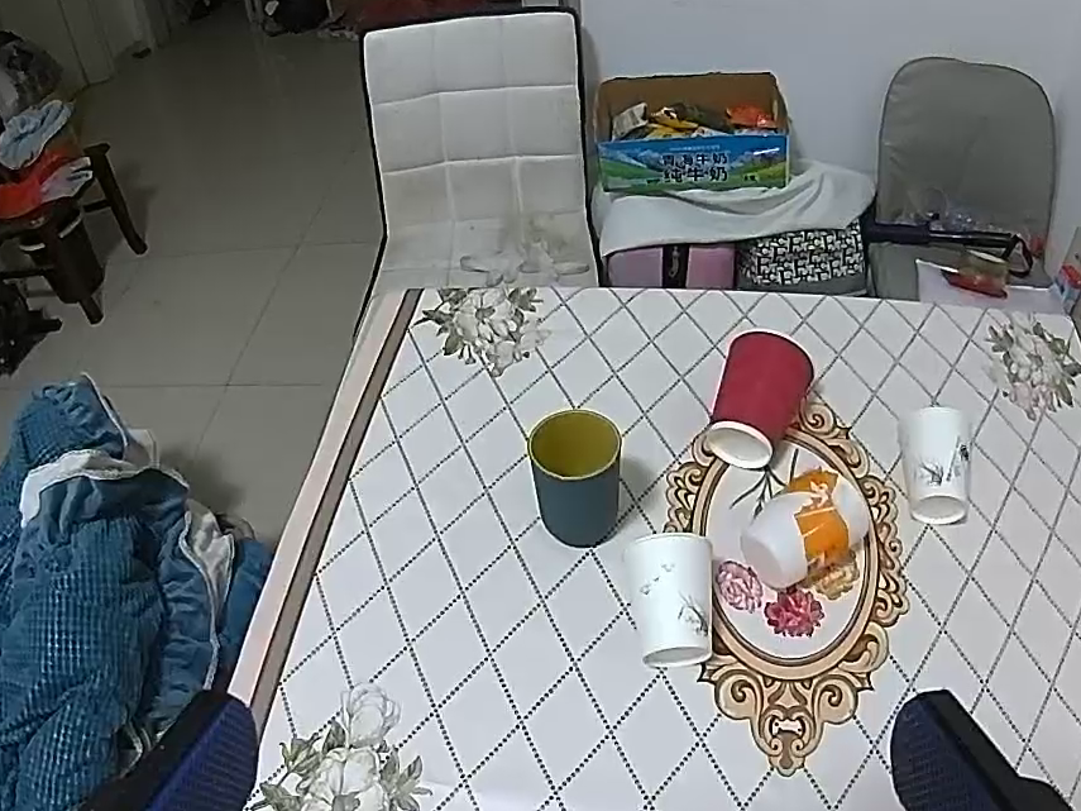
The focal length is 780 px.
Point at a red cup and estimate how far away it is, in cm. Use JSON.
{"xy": [765, 377], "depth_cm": 68.7}
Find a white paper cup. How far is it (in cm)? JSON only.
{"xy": [666, 571], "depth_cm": 57.6}
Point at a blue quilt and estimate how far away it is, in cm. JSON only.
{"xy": [20, 668], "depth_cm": 83.8}
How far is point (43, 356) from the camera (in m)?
2.04
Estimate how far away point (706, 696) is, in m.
0.58
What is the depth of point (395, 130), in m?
1.34
